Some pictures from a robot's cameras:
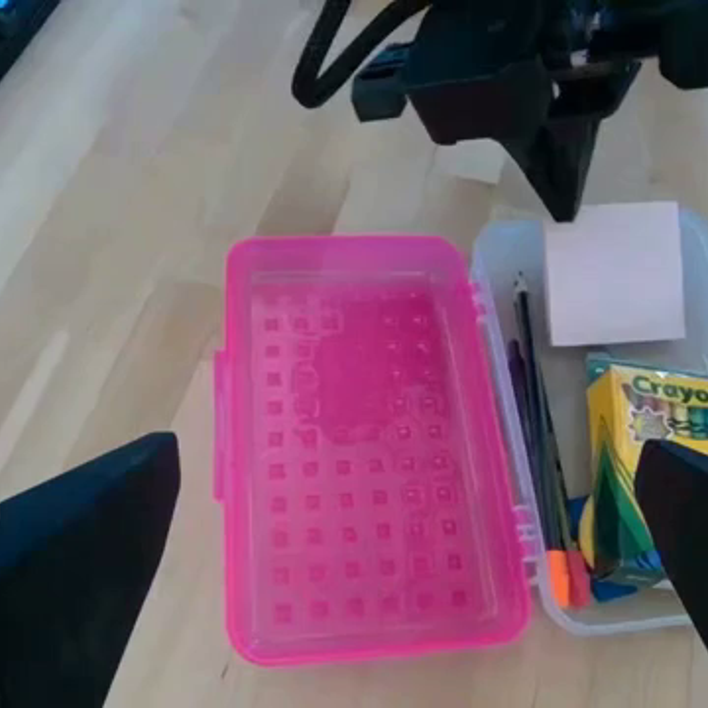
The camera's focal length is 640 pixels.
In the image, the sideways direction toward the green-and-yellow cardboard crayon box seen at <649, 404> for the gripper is right.
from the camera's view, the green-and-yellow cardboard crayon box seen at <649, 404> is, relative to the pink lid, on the right.
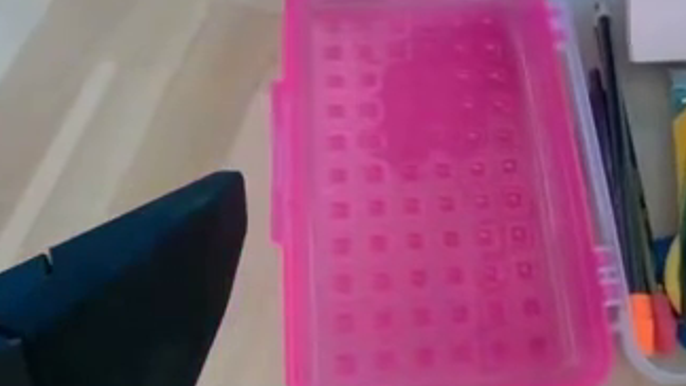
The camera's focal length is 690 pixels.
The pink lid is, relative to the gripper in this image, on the left.
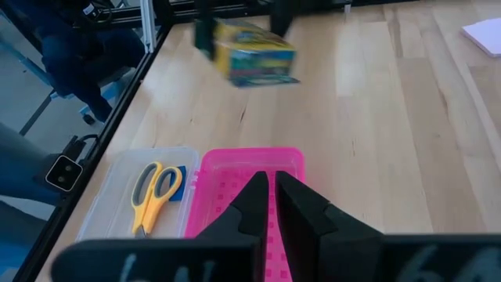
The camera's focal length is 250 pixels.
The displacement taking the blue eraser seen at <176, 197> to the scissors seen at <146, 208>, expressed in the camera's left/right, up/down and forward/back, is 3.6 centimeters to the left, 1.3 centimeters down and 1.3 centimeters back.
